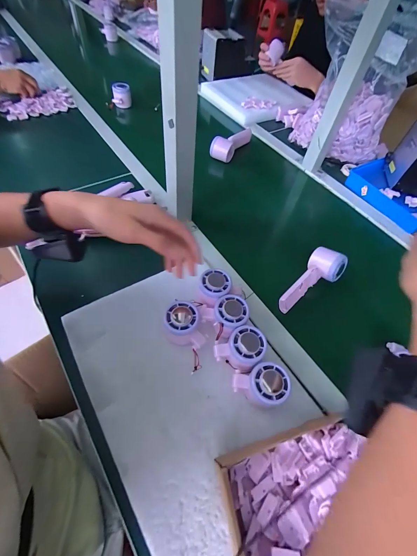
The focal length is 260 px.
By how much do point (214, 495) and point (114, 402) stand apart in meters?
0.17

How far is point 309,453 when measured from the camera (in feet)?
1.03

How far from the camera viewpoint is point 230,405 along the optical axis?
37.0 cm

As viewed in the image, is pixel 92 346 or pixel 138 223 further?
pixel 92 346

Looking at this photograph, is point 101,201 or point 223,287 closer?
point 101,201

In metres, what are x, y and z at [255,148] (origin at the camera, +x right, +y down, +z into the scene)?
(0.166, -0.454, 0.891)

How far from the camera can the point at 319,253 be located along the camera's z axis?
50.8 cm

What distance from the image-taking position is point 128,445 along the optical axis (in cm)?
34.3

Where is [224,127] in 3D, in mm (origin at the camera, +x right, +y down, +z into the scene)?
(64, -593, 1008)

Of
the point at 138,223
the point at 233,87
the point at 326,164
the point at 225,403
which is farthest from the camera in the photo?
the point at 233,87

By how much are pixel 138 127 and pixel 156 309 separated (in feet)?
2.50

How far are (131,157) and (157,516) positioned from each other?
759 millimetres

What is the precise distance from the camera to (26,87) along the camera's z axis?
823 millimetres

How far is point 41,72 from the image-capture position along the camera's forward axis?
1.02 m

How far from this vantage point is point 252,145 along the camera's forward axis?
2.907 ft

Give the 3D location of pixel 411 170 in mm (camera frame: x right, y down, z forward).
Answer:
(522, -275, 654)

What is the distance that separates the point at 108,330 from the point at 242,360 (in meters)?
0.22

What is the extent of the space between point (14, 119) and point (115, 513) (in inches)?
41.38

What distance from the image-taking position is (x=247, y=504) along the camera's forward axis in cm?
30.3

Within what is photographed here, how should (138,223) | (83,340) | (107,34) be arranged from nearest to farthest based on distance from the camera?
1. (138,223)
2. (83,340)
3. (107,34)

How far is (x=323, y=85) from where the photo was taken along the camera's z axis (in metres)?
0.71

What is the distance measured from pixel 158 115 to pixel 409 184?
0.78 m

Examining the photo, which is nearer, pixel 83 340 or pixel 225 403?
pixel 225 403
